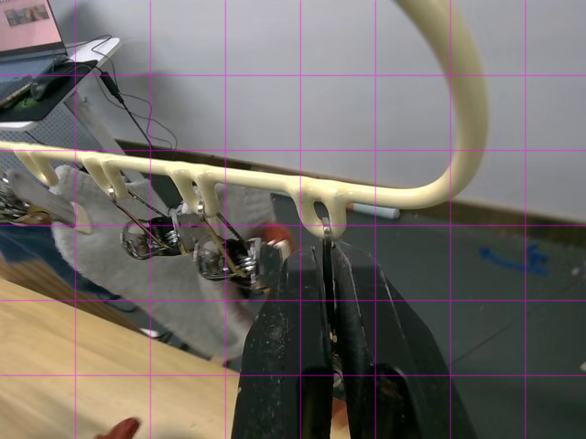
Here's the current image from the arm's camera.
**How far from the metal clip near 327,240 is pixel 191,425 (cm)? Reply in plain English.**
In the real scene, pixel 191,425 and the metal clip near 327,240 are separated by 28.3 centimeters, point to point.

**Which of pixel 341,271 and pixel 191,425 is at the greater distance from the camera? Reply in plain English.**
Between pixel 341,271 and pixel 191,425, the greater distance from the camera belongs to pixel 191,425.

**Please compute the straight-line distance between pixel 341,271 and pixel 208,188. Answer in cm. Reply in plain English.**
Going straight from pixel 341,271 to pixel 208,188 covers 5.6 centimeters.

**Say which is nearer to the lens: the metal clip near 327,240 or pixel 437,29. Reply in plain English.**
Of the metal clip near 327,240 and pixel 437,29, the shallower in depth is pixel 437,29.

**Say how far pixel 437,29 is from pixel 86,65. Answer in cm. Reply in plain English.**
Pixel 437,29 and pixel 86,65 sit about 110.8 centimeters from each other.

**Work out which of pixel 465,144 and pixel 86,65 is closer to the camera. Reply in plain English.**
Comparing pixel 465,144 with pixel 86,65, the nearer to the camera is pixel 465,144.

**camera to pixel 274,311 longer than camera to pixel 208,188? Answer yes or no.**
no

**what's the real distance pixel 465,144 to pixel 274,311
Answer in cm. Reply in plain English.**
The distance of pixel 465,144 from pixel 274,311 is about 5.3 centimeters.

